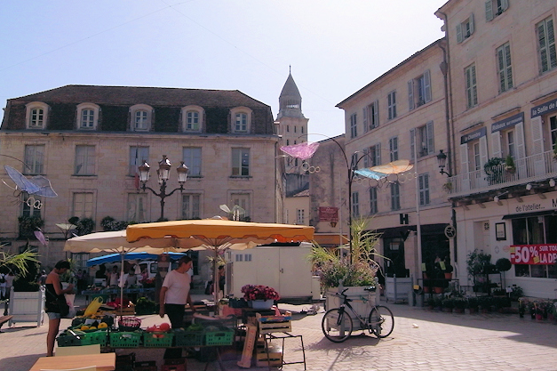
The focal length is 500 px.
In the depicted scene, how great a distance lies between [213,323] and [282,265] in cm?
1173

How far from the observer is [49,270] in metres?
27.5

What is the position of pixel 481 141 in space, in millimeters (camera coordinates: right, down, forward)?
(8135, -1773, 19981)

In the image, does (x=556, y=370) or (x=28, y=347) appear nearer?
(x=556, y=370)

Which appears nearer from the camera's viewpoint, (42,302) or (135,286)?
(42,302)

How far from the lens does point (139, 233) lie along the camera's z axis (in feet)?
24.5

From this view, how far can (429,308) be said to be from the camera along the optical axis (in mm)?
16749

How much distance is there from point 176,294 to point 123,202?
23159 mm

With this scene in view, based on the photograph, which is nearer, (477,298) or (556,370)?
(556,370)

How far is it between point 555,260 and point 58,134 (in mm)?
26583

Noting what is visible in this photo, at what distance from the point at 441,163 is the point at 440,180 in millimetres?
1148

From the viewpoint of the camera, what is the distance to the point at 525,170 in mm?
17340

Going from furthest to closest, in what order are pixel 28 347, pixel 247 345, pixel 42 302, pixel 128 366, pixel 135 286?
pixel 135 286, pixel 42 302, pixel 28 347, pixel 247 345, pixel 128 366

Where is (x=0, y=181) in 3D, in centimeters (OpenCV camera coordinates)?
(-1638, -26, 2922)

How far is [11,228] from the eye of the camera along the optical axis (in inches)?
1137

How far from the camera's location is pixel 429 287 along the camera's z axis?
1761cm

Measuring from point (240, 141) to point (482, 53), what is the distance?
15167 mm

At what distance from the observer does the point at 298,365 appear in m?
7.77

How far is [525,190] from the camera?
652 inches

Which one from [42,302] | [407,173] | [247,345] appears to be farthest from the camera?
[407,173]

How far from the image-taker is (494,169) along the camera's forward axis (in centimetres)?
1837

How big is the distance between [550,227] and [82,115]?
2604 centimetres

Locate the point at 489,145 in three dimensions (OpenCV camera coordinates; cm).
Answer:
(830, -157, 1970)
